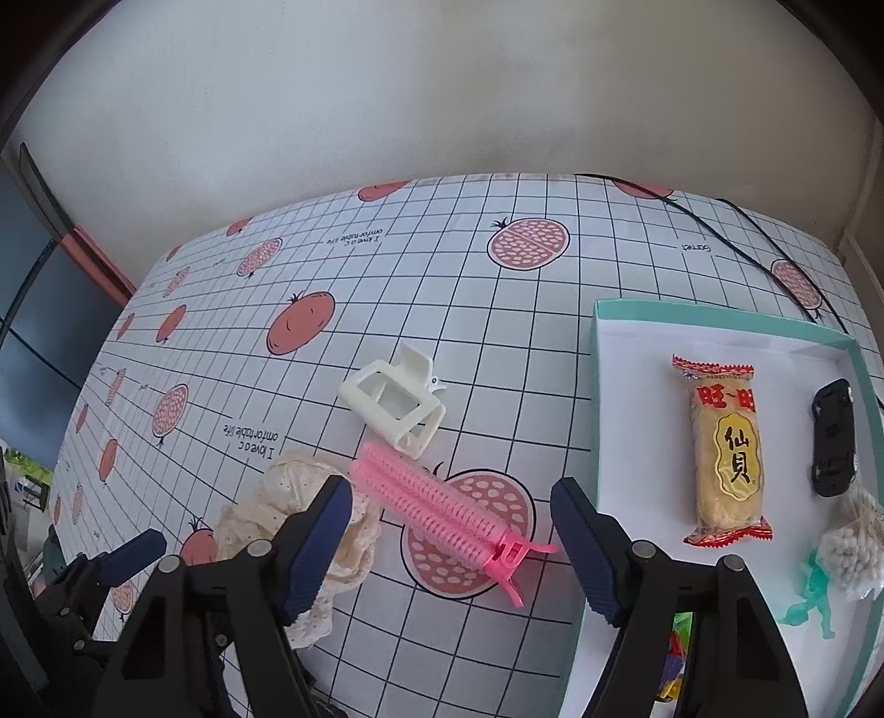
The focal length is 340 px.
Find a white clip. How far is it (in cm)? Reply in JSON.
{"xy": [397, 412], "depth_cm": 17.3}
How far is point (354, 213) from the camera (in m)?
0.34
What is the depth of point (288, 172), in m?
0.43
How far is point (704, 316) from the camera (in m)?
0.15
